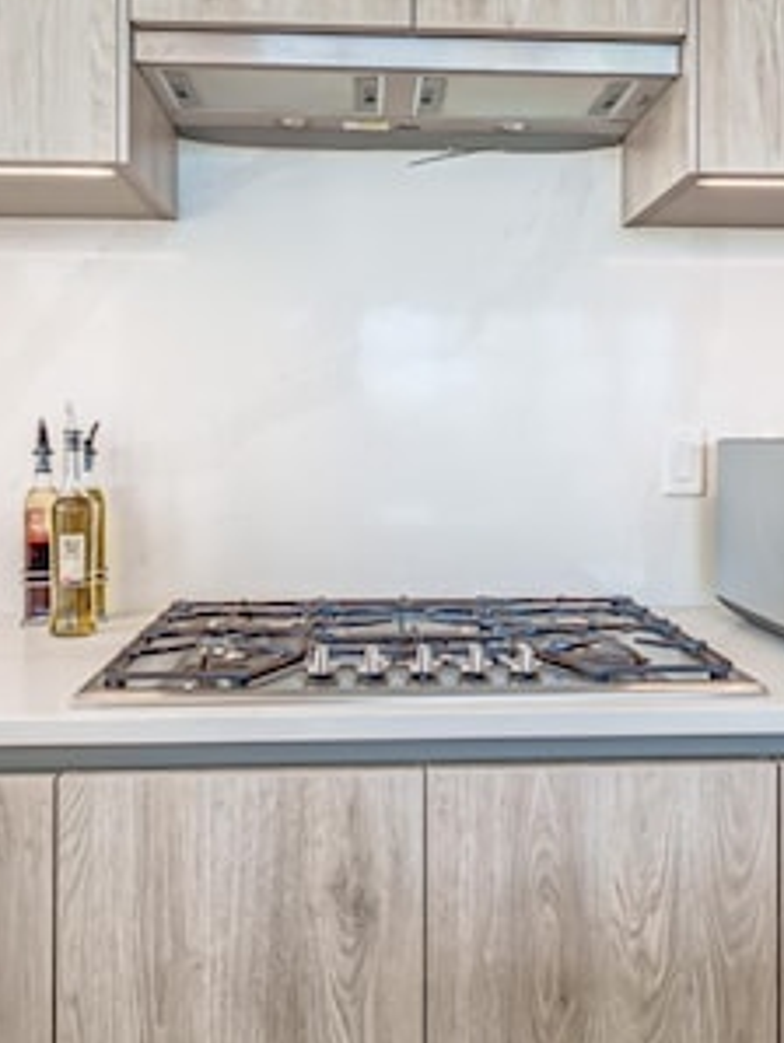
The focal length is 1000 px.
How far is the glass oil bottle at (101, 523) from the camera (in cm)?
158.8
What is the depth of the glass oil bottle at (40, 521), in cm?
158.3
